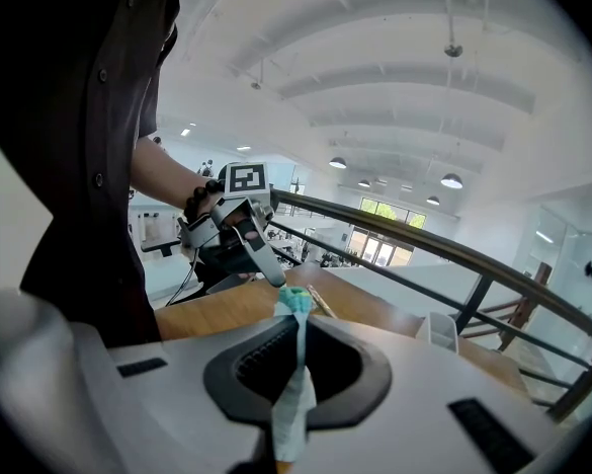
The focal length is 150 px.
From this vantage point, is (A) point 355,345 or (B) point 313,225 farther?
(B) point 313,225

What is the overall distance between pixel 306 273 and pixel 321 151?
5994 millimetres

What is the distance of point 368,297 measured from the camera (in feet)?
1.67

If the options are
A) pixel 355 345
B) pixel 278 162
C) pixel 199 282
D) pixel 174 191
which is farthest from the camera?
pixel 278 162

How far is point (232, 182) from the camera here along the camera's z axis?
0.661ft

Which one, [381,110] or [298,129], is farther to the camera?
[298,129]

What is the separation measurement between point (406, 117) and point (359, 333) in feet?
15.15

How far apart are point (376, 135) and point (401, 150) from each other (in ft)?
3.07

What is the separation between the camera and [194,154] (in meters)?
4.43

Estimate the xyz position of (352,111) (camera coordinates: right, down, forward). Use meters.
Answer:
(1.475, -3.332, 3.231)

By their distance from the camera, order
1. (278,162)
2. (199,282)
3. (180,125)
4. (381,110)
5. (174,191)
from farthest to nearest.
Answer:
(278,162), (180,125), (381,110), (199,282), (174,191)

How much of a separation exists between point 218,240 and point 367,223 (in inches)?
24.04

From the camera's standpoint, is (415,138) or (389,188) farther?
(389,188)

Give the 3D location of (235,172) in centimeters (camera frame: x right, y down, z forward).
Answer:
(-9.0, -9.5, 20.8)

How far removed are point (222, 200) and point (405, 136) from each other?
498.5cm

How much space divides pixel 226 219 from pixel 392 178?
21.415 ft

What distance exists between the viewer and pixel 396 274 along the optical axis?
0.61 metres

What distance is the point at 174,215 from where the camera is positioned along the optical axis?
116.68 inches

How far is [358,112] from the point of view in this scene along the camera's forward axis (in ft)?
10.47

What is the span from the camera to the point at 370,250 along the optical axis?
5.98 meters

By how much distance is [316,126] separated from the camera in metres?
4.33

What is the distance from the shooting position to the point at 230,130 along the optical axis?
3877mm

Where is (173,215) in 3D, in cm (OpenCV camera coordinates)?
(-279.5, -49.5, 295.7)
